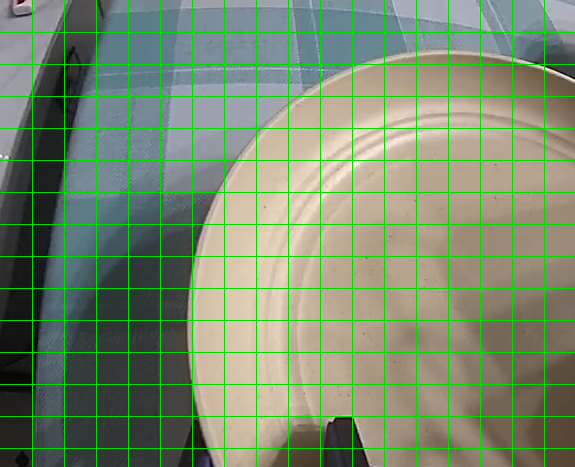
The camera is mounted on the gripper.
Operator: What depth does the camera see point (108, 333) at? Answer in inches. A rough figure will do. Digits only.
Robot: 8
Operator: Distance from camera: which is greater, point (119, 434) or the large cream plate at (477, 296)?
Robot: point (119, 434)
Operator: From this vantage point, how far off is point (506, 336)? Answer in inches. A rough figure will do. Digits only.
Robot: 6
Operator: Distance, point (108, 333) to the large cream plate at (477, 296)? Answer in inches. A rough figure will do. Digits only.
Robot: 6
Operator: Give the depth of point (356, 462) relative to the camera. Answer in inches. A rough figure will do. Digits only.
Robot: 4
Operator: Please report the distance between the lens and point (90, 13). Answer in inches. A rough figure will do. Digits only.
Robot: 20
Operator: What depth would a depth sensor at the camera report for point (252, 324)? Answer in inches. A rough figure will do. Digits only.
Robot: 5
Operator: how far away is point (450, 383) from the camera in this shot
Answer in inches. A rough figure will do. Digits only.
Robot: 5
